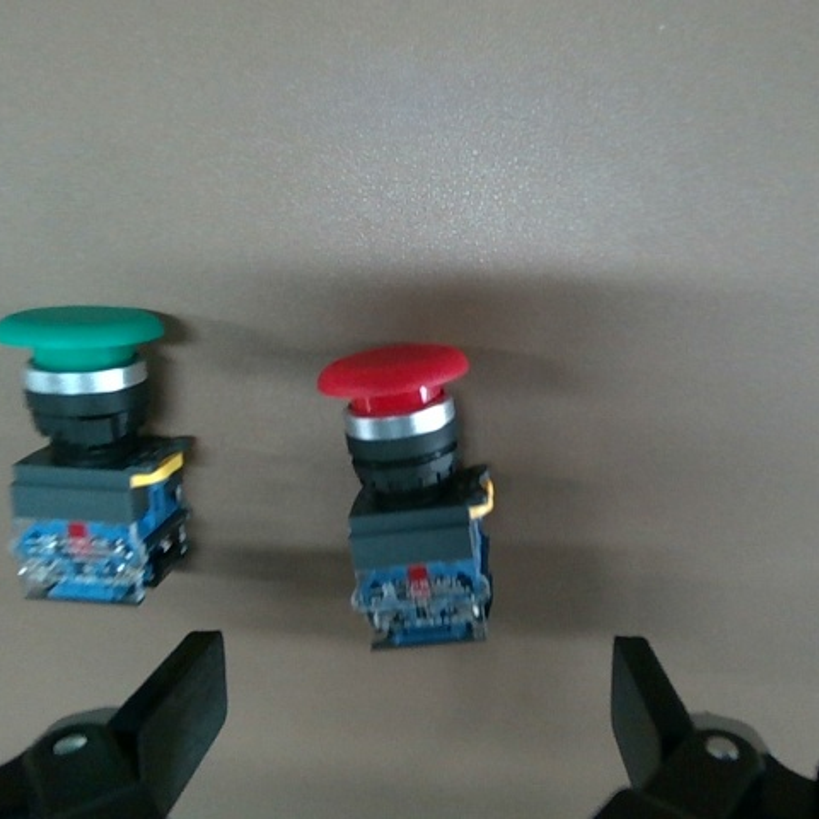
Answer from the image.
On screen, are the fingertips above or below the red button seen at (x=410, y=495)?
Below.
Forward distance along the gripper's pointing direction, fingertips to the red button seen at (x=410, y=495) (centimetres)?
Approximately 1.4 centimetres.
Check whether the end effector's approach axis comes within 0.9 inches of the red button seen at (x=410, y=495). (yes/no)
no
